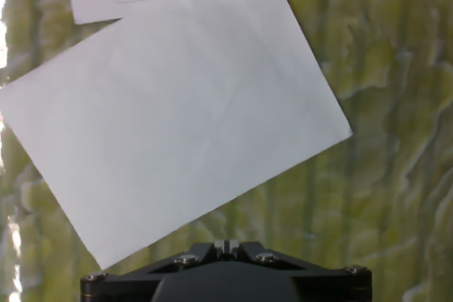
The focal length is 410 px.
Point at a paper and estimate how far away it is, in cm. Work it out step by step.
Location: (182, 106)
Edge pixels: (45, 177), (304, 37)
Size in pixels = sqrt((304 - 45)^2 + (177 - 37)^2) = 294 px
Physical size: about 29.4 cm
Distance = focal length * physical size / size in pixels = 410 * 29.4 / 294 = 41.0 cm
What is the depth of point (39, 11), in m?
0.396
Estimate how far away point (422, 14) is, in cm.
40.5
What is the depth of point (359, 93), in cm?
41.2
